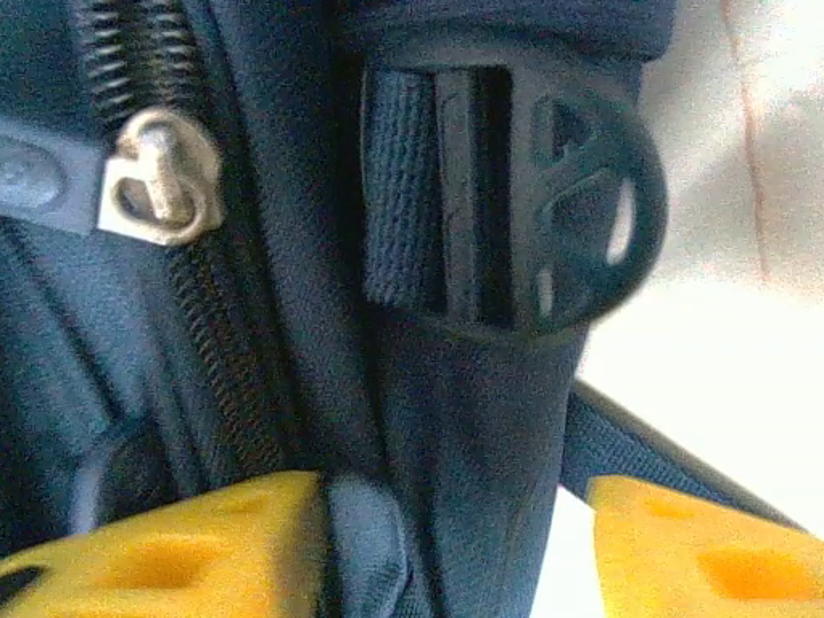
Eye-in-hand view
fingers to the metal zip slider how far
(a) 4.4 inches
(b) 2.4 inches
(b)
